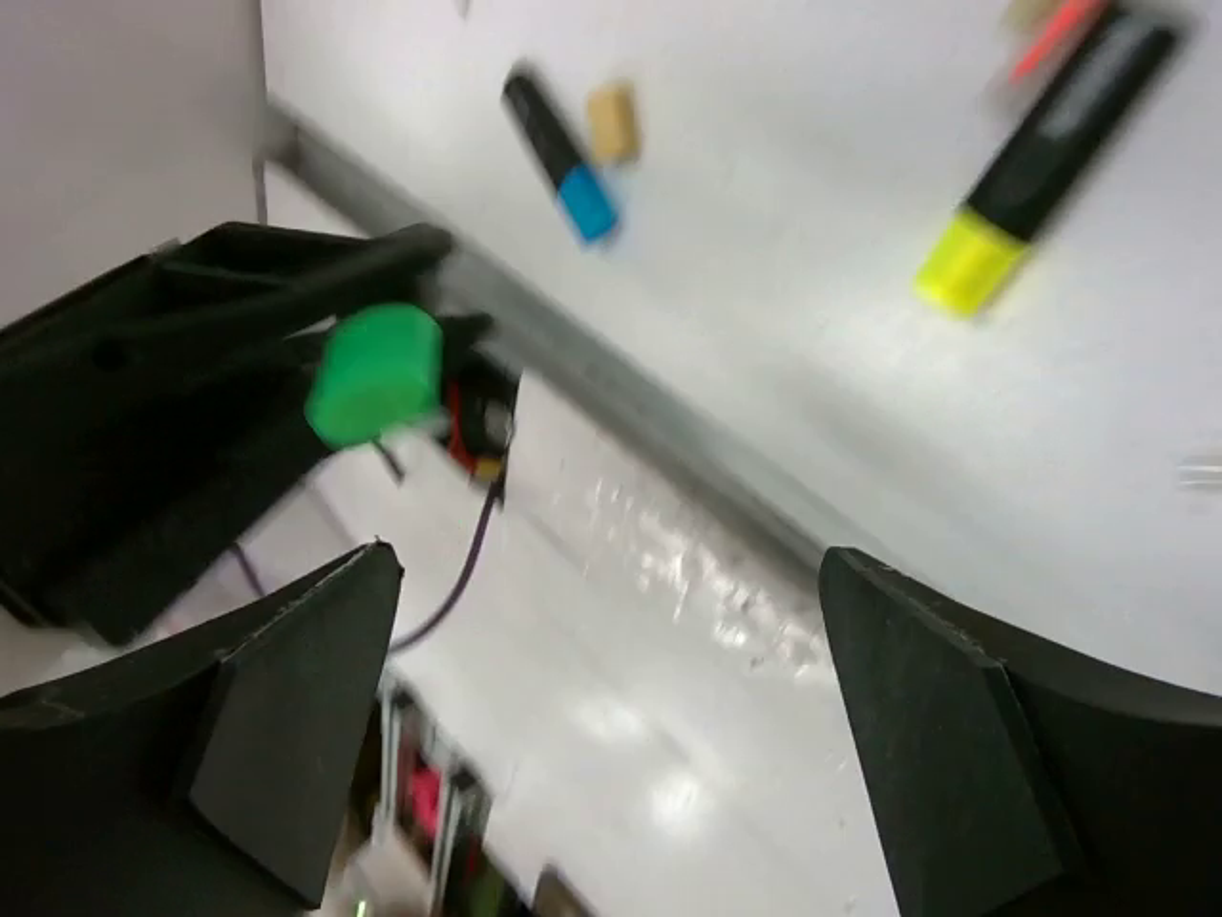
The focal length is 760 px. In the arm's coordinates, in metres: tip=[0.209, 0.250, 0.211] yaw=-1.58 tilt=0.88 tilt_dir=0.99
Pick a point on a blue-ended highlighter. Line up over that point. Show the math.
Blue-ended highlighter: pixel (562, 151)
Going straight down, the gripper lands at: (1006, 348)
Gap right in the picture ≈ -0.234 m
Gap up in the picture ≈ 0.064 m
Picture right, in the arm's axes = (cos(yaw), sin(yaw)) = (cos(-1.58), sin(-1.58)) = (-0.009, -1.000)
Picture up, in the arm's axes = (-sin(yaw), cos(yaw)) = (1.000, -0.009)
Move = gap right × picture right + gap up × picture up = -0.234 × (-0.009, -1.000) + 0.064 × (1.000, -0.009) = (0.066, 0.233) m
New position = tip + move = (0.209, 0.250) + (0.066, 0.233) = (0.275, 0.483) m
Length of the move = √(0.066² + 0.233²) = 0.242 m
Already lined up (within 0.02 m)? 0.242 ≥ 0.02, so no
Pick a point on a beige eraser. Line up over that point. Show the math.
Beige eraser: pixel (611, 121)
Going straight down, the gripper lands at: (1006, 348)
Gap right in the picture ≈ -0.196 m
Gap up in the picture ≈ 0.079 m
Picture right, in the arm's axes = (cos(yaw), sin(yaw)) = (cos(-1.58), sin(-1.58)) = (-0.009, -1.000)
Picture up, in the arm's axes = (-sin(yaw), cos(yaw)) = (1.000, -0.009)
Move = gap right × picture right + gap up × picture up = -0.196 × (-0.009, -1.000) + 0.079 × (1.000, -0.009) = (0.081, 0.195) m
New position = tip + move = (0.209, 0.250) + (0.081, 0.195) = (0.290, 0.445) m
Length of the move = √(0.081² + 0.195²) = 0.211 m
Already lined up (within 0.02 m)? 0.211 ≥ 0.02, so no
